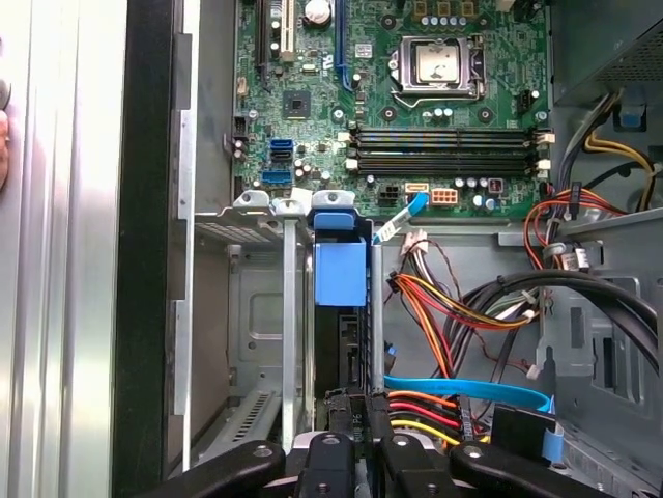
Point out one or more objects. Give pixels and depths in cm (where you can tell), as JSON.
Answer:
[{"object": "disk", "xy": [341, 272], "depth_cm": 17.2}, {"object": "blue data cable", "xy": [465, 389]}]

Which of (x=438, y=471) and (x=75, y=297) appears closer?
(x=438, y=471)

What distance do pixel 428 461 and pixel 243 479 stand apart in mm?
46

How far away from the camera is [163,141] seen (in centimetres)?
15.9

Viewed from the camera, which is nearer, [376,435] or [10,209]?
[376,435]

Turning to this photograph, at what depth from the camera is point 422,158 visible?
31.4 cm

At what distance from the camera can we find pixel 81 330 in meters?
0.33

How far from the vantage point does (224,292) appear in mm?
311

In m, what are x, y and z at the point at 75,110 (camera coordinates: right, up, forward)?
(-0.216, 0.121, 0.341)

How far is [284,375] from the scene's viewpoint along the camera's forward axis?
0.572 ft

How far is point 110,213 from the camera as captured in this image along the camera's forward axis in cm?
33.6

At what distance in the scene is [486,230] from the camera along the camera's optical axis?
32.5 cm

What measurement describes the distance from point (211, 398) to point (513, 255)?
24.7 cm

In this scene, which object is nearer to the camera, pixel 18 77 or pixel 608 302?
pixel 608 302

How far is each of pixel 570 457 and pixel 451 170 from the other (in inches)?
7.94

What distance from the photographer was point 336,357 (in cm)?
17.5

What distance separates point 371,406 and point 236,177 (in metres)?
0.22

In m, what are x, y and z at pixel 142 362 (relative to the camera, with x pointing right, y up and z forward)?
(-0.071, -0.041, 0.154)
